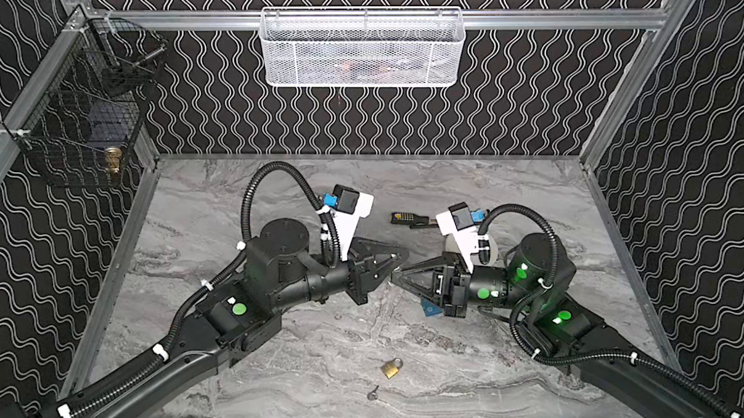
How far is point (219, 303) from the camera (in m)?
0.534
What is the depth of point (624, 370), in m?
0.514
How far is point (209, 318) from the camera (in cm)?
53.3
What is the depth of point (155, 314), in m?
0.946
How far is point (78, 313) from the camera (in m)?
0.951
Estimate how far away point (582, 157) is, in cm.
125.2
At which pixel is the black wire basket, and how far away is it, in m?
(83, 118), 0.943 m
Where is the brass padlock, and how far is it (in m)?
(391, 368), 0.865 m
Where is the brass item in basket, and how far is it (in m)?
(113, 154), 0.820 m
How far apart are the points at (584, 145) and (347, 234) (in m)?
0.924
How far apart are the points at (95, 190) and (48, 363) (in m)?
0.367
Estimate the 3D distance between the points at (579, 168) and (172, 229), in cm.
104.4
